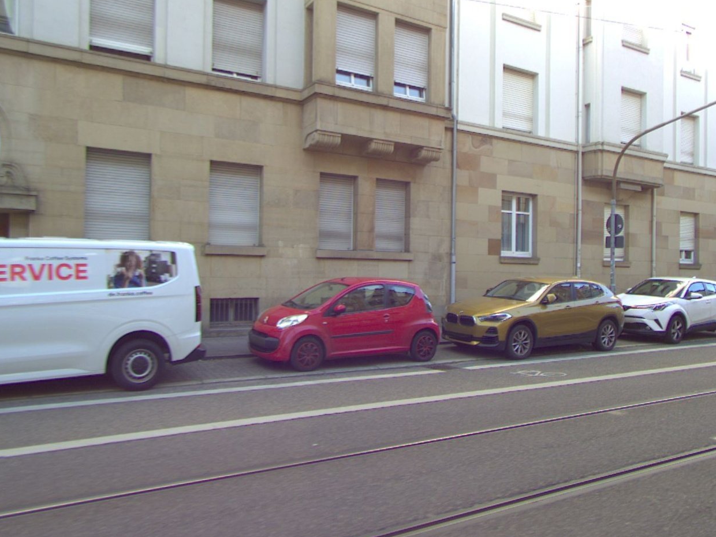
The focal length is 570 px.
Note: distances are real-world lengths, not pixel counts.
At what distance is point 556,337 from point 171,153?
28.6 feet

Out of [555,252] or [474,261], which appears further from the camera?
[555,252]

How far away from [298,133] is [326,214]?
1.96 metres

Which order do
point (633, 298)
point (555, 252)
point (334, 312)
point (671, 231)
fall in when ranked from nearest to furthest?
point (334, 312) → point (633, 298) → point (555, 252) → point (671, 231)

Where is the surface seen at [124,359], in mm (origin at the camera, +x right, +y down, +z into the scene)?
(-3084, 1156, 7532)

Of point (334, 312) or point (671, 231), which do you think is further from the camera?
point (671, 231)

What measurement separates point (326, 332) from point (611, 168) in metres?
11.1

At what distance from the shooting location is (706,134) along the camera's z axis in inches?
854

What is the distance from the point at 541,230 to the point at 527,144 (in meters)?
2.50

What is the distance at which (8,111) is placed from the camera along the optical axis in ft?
33.6

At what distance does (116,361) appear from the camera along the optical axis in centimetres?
755

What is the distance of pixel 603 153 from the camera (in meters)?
17.6

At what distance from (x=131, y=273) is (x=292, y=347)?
8.98 feet

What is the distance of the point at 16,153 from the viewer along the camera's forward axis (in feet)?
33.8

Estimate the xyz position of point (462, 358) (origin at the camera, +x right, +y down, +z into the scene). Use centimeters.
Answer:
(190, 156, 1031)

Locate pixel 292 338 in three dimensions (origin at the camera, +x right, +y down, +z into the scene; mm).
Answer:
(-1042, 1065, 9043)

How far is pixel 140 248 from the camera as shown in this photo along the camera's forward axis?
25.3 ft

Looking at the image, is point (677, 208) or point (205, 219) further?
point (677, 208)

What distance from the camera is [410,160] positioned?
14.7 m

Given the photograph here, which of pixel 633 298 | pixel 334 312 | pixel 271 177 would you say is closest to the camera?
pixel 334 312

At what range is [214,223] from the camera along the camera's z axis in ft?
40.6

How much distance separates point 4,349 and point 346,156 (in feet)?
28.5

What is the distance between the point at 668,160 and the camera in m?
20.3
